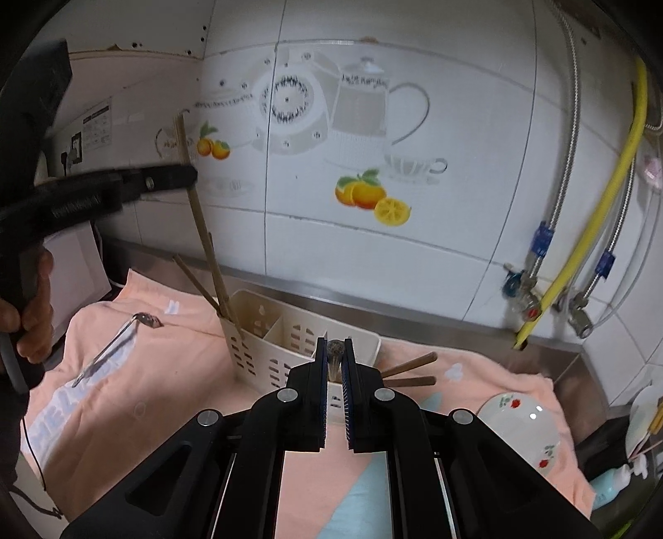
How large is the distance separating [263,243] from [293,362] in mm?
197

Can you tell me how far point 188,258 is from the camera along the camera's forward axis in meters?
0.43

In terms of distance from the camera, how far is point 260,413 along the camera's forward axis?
68 millimetres

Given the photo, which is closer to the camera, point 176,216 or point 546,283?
point 546,283

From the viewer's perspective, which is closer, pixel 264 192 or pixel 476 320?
pixel 264 192

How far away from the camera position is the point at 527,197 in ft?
0.81

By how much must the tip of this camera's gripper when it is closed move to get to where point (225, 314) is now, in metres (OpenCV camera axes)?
(-0.126, 0.002, 0.153)

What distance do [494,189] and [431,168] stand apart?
0.09m

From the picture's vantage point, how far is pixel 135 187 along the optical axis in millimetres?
102

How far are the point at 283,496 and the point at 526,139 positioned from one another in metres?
0.53

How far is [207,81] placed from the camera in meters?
0.25

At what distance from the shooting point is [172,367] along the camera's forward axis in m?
0.35

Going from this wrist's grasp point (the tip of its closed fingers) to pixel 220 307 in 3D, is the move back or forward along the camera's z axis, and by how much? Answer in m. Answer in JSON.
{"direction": "forward", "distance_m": 0.148}

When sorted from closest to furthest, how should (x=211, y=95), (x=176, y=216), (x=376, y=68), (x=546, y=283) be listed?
(x=376, y=68)
(x=211, y=95)
(x=546, y=283)
(x=176, y=216)

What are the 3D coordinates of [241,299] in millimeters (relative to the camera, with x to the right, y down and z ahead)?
(-118, 24, 326)

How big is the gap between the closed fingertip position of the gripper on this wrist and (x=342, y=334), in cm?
17.9

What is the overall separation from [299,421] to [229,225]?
36.9cm

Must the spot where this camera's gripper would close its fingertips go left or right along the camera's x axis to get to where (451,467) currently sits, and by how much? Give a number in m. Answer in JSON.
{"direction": "right", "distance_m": 0.033}

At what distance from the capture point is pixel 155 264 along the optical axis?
0.44 metres

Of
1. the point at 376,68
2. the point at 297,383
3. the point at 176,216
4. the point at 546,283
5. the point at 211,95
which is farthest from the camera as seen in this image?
the point at 176,216

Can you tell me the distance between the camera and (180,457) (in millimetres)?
48

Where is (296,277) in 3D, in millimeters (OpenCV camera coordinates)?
(-53, -7, 402)

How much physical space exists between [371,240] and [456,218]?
0.385 feet

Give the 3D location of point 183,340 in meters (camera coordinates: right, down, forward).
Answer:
(-0.268, 0.106, 0.402)

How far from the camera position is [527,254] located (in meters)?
0.28

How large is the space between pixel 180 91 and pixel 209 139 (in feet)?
0.36

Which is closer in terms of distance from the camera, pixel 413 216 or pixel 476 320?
pixel 413 216
